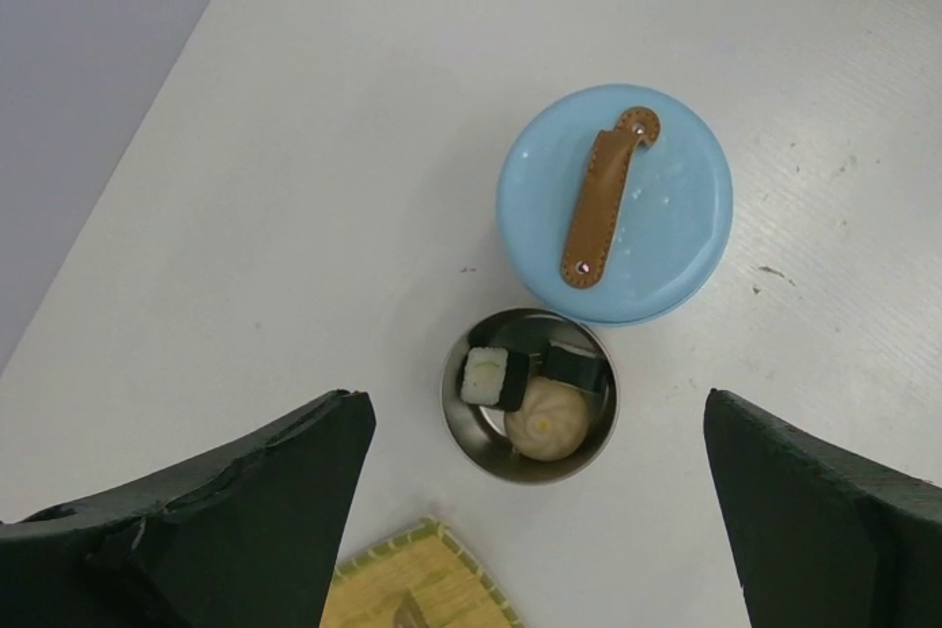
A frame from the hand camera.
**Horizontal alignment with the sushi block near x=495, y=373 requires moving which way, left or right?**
left

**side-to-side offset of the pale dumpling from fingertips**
right 8 mm

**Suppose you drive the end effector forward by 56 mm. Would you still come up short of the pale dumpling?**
yes

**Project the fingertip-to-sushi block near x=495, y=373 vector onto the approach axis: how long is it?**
approximately 151 mm

